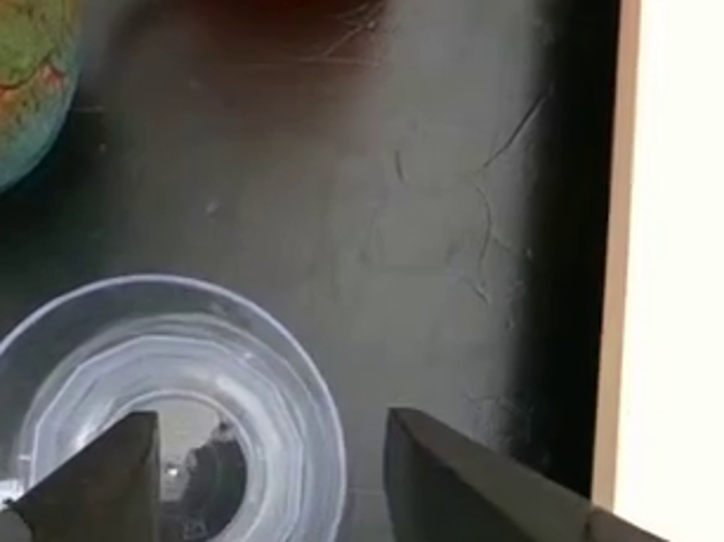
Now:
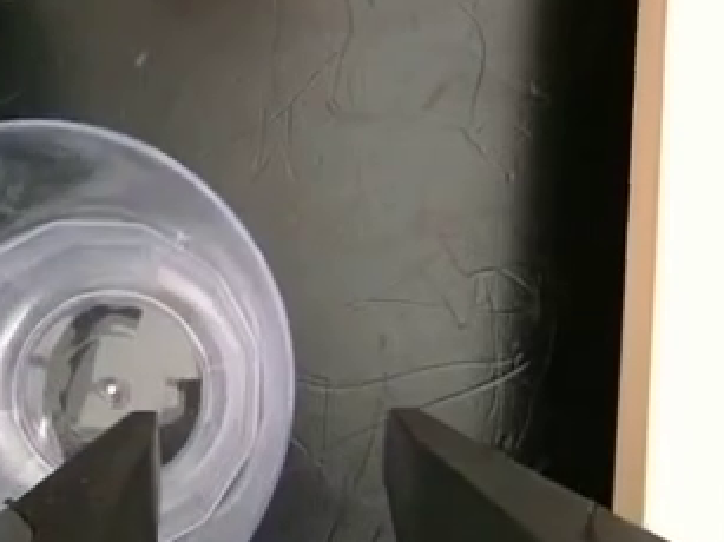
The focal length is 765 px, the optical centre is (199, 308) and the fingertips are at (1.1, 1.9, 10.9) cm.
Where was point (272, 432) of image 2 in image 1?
[313, 521]
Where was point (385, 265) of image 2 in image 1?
[408, 386]
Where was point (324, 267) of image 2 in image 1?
[360, 384]
